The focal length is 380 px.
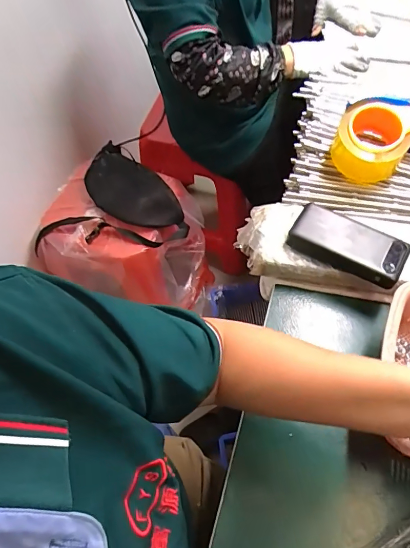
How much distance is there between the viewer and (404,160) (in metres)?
0.583

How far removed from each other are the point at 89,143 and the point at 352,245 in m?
1.074

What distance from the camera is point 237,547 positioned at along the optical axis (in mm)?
363

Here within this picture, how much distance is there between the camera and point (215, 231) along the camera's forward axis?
4.150 feet

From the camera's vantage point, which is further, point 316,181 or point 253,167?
point 253,167

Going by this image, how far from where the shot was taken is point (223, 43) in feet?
2.601

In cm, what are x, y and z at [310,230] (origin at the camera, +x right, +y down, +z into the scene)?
(14.3, -5.5, 51.9)

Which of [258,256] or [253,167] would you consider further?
[253,167]

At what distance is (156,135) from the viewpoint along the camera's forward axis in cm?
107.8

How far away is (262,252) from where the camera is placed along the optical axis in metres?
0.527

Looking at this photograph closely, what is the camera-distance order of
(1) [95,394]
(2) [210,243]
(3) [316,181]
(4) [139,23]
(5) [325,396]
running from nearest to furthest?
(1) [95,394] < (5) [325,396] < (3) [316,181] < (4) [139,23] < (2) [210,243]

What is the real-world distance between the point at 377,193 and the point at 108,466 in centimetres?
52.6

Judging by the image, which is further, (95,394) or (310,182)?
(310,182)

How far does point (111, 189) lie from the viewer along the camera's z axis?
0.947 metres

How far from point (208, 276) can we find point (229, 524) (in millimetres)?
1043

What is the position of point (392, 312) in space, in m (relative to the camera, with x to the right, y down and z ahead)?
(0.218, 0.046, 0.426)

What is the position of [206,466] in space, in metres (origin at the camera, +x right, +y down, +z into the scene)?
(0.002, 0.276, 0.514)

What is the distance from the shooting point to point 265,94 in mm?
839

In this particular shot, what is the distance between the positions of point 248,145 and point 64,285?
838mm

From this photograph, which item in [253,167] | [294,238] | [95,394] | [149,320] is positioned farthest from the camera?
[253,167]

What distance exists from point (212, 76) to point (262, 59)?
0.109 m

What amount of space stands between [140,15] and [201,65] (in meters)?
0.135

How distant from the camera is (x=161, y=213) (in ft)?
3.025
